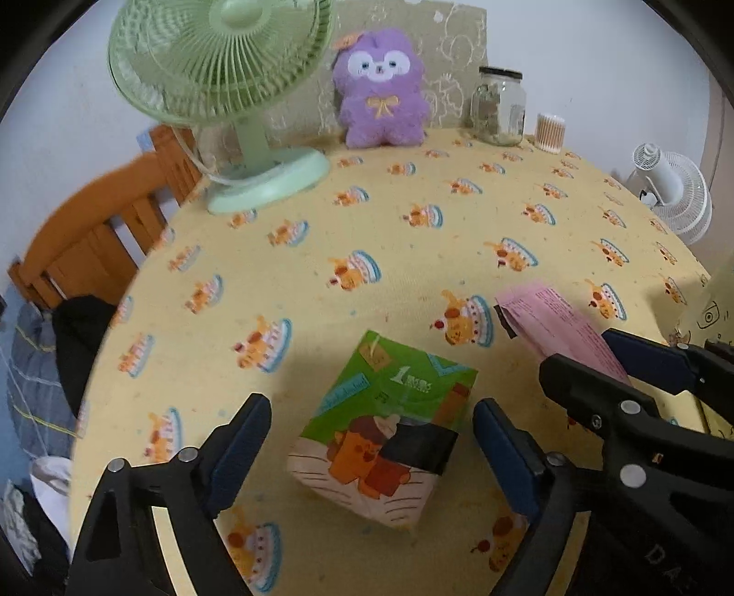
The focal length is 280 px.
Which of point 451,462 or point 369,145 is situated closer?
point 451,462

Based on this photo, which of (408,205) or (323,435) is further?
(408,205)

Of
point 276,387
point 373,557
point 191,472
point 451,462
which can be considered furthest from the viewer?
point 276,387

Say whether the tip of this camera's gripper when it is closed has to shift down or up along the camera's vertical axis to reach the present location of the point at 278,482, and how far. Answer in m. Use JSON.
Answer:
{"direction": "down", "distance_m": 0.039}

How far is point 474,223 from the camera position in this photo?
8.57 inches

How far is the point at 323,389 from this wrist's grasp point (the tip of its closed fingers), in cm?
2.4

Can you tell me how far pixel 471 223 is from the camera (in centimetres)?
21.7

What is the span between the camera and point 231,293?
0.19 m

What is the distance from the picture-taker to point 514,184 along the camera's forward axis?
0.873ft

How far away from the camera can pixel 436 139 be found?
38.8cm

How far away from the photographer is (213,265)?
0.715ft

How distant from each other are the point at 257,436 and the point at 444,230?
7.64 inches

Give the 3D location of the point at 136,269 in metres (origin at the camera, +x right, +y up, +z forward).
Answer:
(-0.604, 0.133, 0.538)

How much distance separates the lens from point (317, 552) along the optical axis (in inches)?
3.44

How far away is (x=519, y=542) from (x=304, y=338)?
15.4cm

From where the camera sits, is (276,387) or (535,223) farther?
(535,223)

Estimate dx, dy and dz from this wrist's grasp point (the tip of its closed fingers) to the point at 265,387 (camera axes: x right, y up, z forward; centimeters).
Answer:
(-5.6, -0.1, 1.0)

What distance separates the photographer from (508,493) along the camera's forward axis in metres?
0.07

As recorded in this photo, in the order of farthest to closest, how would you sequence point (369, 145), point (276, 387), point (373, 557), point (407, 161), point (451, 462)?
point (369, 145) → point (407, 161) → point (276, 387) → point (451, 462) → point (373, 557)

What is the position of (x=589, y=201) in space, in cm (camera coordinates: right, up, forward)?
(26.9, 14.6, 24.5)

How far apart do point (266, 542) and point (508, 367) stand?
0.478 feet

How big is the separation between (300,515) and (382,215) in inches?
8.89

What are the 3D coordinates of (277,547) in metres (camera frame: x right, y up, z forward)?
(-0.040, -0.099, 0.089)

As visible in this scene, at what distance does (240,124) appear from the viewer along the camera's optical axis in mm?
245

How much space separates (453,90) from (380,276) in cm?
46.5

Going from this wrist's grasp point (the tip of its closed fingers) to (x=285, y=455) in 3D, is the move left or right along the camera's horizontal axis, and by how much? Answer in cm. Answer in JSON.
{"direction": "left", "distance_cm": 3.9}

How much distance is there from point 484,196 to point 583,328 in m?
0.19
